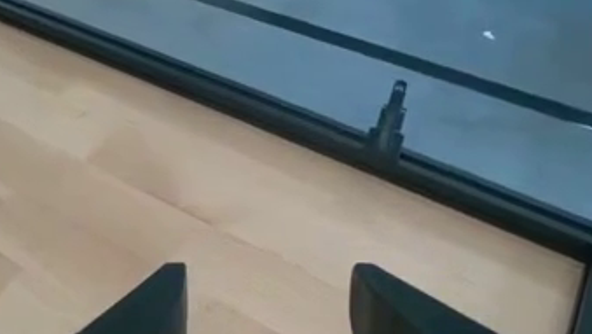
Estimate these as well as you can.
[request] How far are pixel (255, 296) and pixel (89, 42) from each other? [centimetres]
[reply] 28.6 centimetres
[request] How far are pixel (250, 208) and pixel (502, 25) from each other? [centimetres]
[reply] 201.3 centimetres
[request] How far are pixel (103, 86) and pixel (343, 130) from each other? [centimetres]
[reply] 20.7 centimetres
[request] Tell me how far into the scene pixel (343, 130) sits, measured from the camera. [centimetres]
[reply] 44.1 centimetres
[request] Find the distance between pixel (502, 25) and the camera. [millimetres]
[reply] 2187 millimetres
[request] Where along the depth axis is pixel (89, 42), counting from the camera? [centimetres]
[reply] 49.5 centimetres
